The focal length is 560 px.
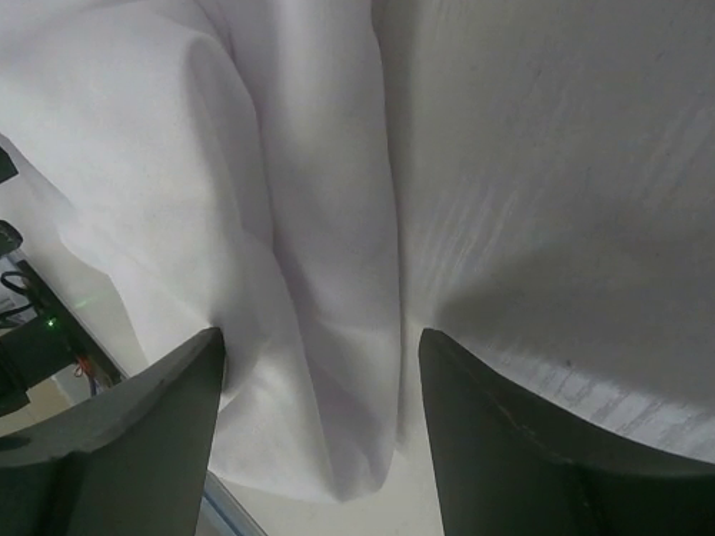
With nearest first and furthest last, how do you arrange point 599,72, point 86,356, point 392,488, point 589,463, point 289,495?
1. point 589,463
2. point 599,72
3. point 289,495
4. point 392,488
5. point 86,356

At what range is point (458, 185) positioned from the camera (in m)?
0.126

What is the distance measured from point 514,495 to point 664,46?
0.069 m

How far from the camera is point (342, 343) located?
16.4 centimetres

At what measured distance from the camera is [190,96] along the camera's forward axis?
0.362 feet

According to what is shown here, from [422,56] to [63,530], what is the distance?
103 mm

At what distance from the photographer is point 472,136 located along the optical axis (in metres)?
0.117

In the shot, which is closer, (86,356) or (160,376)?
(160,376)

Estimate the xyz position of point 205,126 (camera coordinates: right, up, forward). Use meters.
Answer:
(-0.032, 0.029, 0.115)

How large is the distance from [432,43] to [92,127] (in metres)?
0.078

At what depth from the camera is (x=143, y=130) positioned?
0.386 ft

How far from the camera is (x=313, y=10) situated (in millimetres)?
110

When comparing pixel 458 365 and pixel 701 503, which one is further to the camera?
pixel 458 365

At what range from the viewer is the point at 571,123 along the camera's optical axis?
102 millimetres

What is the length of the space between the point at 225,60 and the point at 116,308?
32.8 cm

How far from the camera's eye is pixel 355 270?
0.485ft

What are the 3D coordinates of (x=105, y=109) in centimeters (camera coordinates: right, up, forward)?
(-5.6, 3.5, 12.1)

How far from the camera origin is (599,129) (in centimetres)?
9.9

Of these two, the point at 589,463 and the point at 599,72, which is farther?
the point at 599,72

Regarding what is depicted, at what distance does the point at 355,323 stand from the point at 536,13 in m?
0.090

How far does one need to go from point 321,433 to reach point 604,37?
0.123 meters

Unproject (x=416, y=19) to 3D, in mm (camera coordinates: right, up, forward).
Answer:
(12, 49, 113)

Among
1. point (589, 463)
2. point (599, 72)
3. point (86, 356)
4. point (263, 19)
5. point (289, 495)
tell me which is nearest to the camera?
point (589, 463)
